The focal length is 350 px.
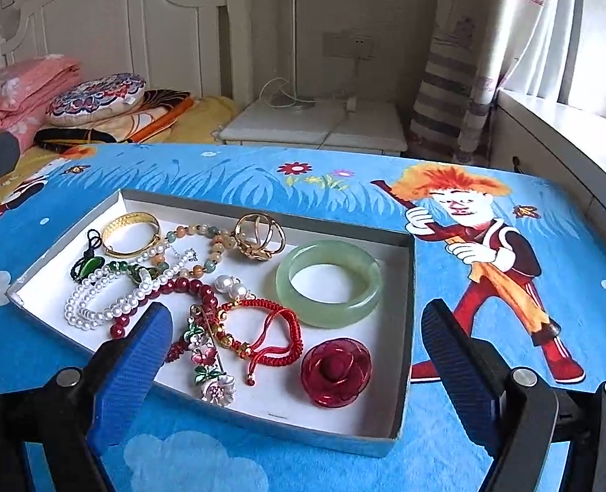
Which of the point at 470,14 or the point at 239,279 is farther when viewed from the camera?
the point at 470,14

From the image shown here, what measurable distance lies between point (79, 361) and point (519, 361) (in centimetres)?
30.9

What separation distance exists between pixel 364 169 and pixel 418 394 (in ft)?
0.98

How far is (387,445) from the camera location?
14.7cm

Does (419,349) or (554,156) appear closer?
(419,349)

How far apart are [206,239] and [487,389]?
0.900 ft

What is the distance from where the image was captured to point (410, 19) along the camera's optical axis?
0.97 m

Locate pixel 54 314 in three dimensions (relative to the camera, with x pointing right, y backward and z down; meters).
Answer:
(-0.201, -0.227, 0.061)

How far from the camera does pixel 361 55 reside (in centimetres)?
107.9

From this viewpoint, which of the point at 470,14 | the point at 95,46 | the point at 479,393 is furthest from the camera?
the point at 95,46

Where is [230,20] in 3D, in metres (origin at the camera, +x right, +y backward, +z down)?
(-0.256, -1.021, -0.790)

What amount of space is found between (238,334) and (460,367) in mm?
171

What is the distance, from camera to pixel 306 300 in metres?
0.23

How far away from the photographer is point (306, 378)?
18.8 centimetres

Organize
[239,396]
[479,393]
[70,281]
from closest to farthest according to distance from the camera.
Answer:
[479,393] < [239,396] < [70,281]

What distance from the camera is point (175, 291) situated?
257mm

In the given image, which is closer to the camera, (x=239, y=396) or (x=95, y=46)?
(x=239, y=396)

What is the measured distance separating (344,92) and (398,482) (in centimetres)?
123.0

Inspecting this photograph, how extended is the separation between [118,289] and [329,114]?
3.030ft

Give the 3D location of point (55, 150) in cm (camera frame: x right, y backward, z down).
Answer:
(-81.8, -90.5, -29.6)

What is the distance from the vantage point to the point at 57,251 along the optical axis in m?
0.25

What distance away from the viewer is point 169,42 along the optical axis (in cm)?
110.1

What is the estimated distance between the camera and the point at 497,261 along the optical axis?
0.29 meters
